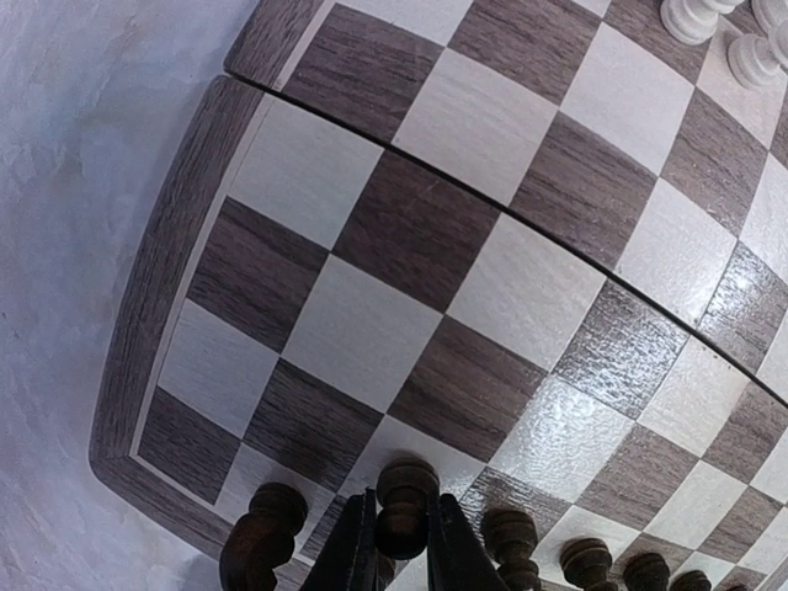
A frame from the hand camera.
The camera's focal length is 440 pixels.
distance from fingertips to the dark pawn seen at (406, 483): 0.01m
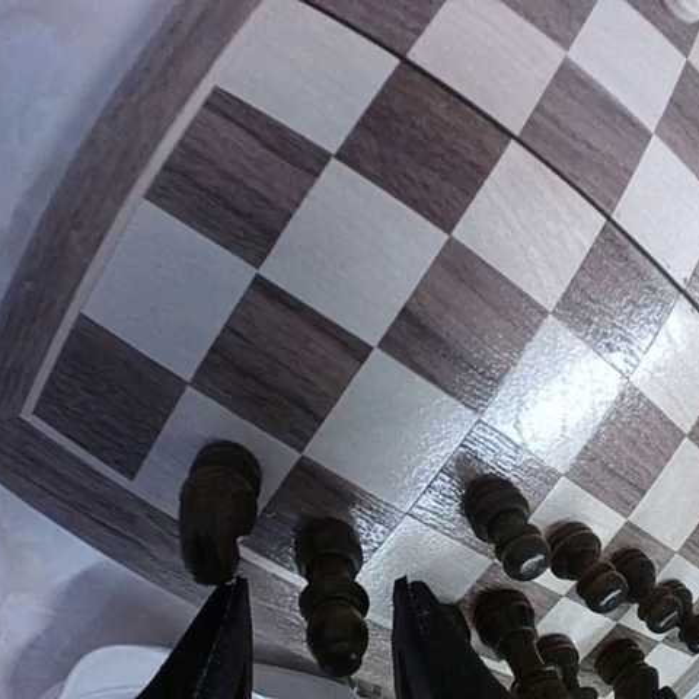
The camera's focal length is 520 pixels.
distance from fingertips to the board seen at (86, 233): 0.09m
